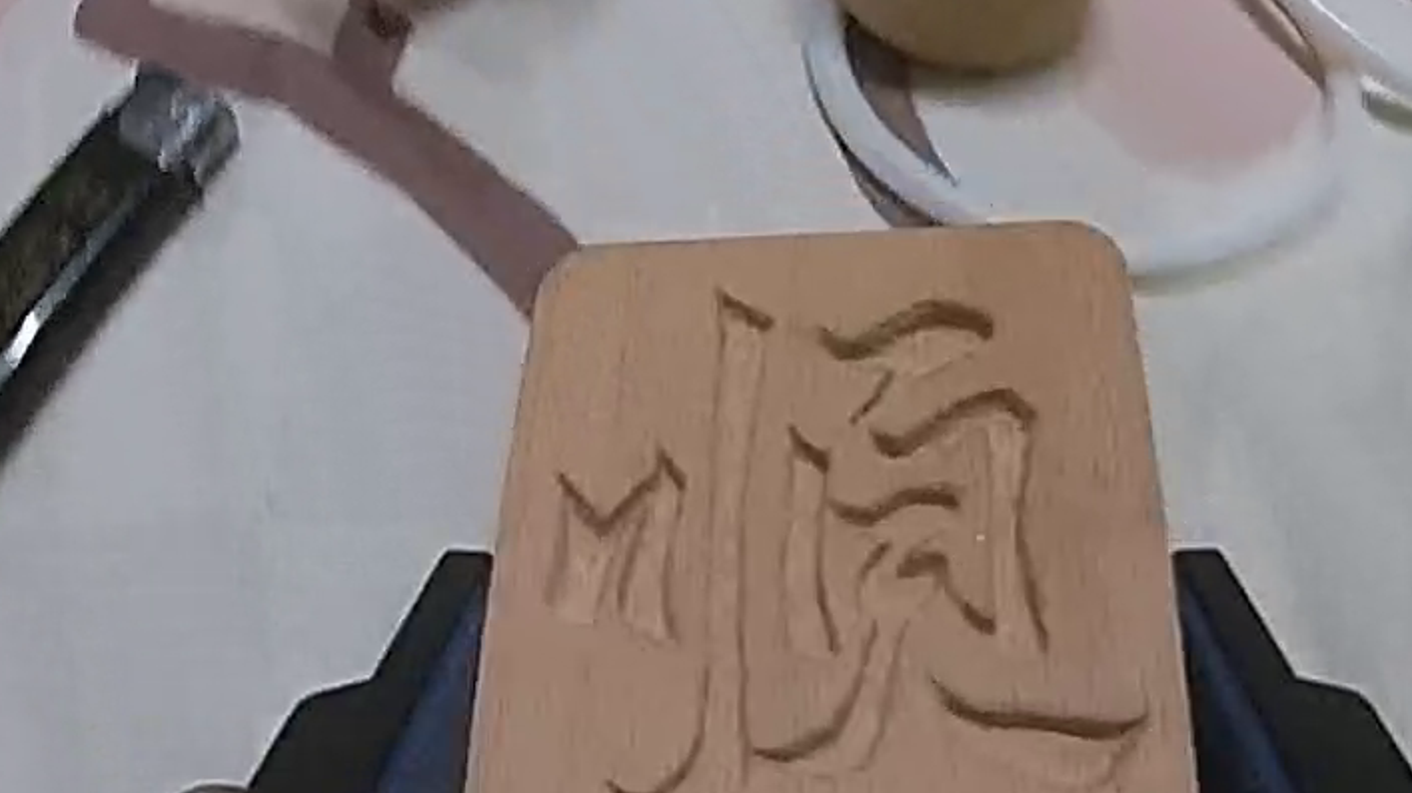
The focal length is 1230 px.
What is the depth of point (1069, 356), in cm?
11.6
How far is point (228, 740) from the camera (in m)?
0.107
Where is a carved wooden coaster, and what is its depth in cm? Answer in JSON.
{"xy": [827, 664], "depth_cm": 10.0}
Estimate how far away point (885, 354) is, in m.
0.120
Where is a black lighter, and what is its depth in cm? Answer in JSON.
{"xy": [16, 322], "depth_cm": 12.5}
